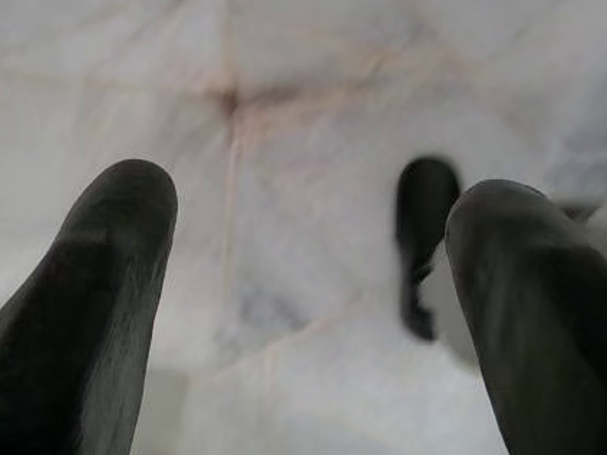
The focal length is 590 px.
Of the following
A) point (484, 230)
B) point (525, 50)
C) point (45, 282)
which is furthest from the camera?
point (525, 50)

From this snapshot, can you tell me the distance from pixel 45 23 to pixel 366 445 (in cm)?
57.8

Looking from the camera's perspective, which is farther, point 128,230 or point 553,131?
point 553,131

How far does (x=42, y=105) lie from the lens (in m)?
0.61

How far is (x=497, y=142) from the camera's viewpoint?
1.991 feet

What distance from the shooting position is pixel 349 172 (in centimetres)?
61.4

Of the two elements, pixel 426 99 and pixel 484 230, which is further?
pixel 426 99

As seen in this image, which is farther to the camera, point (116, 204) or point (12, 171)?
point (12, 171)

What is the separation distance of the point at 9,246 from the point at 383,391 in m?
0.44

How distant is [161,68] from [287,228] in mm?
220

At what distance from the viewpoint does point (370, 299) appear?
0.63m

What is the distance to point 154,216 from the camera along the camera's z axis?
9.0 centimetres

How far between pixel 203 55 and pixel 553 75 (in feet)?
1.19

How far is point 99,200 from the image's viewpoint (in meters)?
0.09

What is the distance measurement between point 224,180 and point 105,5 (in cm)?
23.0

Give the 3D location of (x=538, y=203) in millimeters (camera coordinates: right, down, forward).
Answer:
(37, -4, 93)

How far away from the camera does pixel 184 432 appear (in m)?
0.66

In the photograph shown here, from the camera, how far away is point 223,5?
23.55 inches

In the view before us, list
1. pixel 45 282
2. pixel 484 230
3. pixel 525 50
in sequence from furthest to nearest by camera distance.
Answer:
pixel 525 50 → pixel 484 230 → pixel 45 282

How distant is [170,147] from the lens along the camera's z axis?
61.6cm

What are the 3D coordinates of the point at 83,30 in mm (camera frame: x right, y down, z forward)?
(-239, -213, 605)

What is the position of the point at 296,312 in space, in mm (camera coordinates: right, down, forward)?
(-9, 90, 633)
